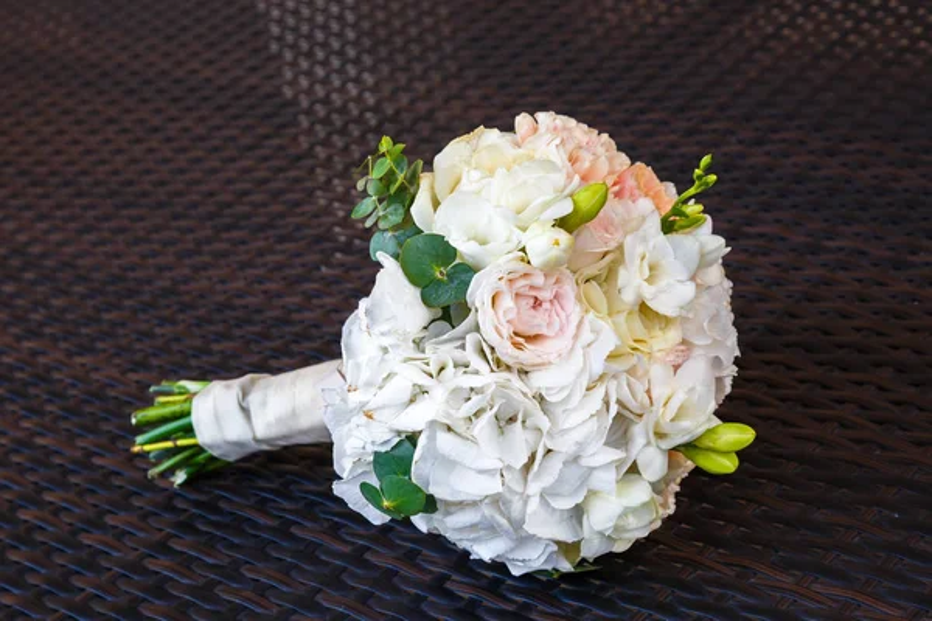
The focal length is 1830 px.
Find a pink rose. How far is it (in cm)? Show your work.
Position in the image: (525, 312)
Endpoints: (482, 270), (567, 353)
Span in the image = sqrt((567 - 482)^2 + (353 - 270)^2) = 119 px
Real span ≈ 5.9 cm
Distance = focal length * real span / span in the image = 1830 * 5.9 / 119 = 90.7 cm
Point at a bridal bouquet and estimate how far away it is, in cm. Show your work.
Position in the image: (507, 354)
Endpoints: (153, 471), (721, 275)
Span in the image = sqrt((721 - 153)^2 + (471 - 275)^2) = 601 px
Real span ≈ 30.4 cm
Distance = focal length * real span / span in the image = 1830 * 30.4 / 601 = 92.6 cm
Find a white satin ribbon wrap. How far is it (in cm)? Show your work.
Position in the image: (264, 412)
Endpoints: (194, 430), (344, 382)
Span in the image = sqrt((344 - 194)^2 + (430 - 382)^2) = 157 px
Real span ≈ 9.7 cm
Distance = focal length * real span / span in the image = 1830 * 9.7 / 157 = 113.1 cm
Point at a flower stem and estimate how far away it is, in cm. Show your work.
Position in the image: (165, 444)
Endpoints: (131, 449), (198, 441)
Span in the image = sqrt((198 - 131)^2 + (449 - 441)^2) = 67 px
Real span ≈ 4.2 cm
Distance = focal length * real span / span in the image = 1830 * 4.2 / 67 = 114.7 cm
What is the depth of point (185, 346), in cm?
122.4
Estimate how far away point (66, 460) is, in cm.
113.6
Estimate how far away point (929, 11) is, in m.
1.453
